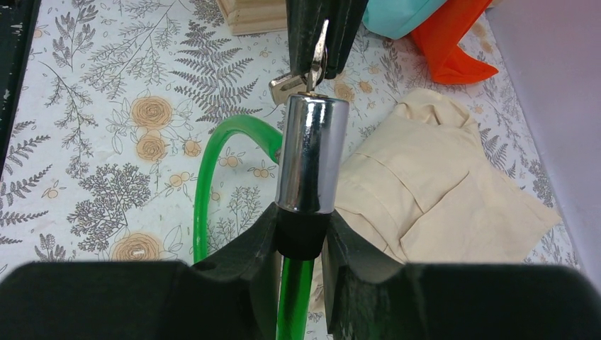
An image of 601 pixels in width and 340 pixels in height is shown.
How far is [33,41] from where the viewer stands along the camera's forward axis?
306mm

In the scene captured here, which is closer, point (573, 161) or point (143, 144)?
point (143, 144)

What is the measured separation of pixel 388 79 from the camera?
17.83 inches

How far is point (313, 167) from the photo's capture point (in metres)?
0.100

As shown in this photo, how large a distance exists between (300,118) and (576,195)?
1.951 ft

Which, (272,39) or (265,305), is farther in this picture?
(272,39)

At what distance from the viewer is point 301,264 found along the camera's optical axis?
112 mm

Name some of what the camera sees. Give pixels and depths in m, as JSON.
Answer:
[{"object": "small key", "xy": [317, 57], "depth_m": 0.098}, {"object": "shiny lock", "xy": [312, 151], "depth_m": 0.099}]

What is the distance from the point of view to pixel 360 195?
30.7cm

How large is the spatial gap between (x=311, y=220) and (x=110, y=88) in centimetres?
31.1

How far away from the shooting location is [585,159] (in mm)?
479

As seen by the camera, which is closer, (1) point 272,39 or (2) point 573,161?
(1) point 272,39

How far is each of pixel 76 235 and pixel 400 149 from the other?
0.322m

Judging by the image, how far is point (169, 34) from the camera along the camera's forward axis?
0.360m

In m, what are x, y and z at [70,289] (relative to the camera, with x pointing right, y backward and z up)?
(-0.025, -0.033, -0.013)

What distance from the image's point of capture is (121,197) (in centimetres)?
28.5

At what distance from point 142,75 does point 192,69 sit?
0.054 m

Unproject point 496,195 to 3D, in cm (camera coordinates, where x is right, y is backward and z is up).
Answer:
(22.2, -35.0, -2.5)
